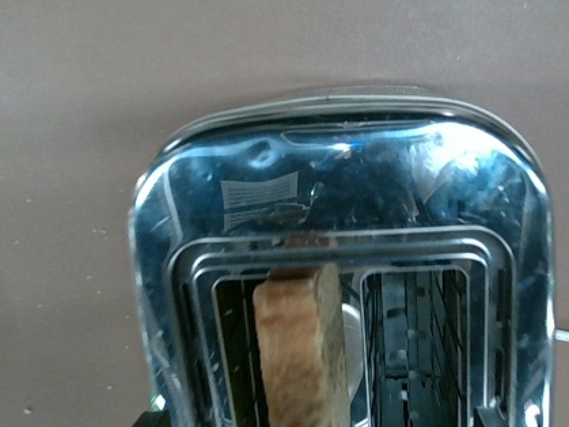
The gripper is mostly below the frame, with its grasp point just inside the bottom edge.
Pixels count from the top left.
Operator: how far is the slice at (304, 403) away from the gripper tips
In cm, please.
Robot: 1.0
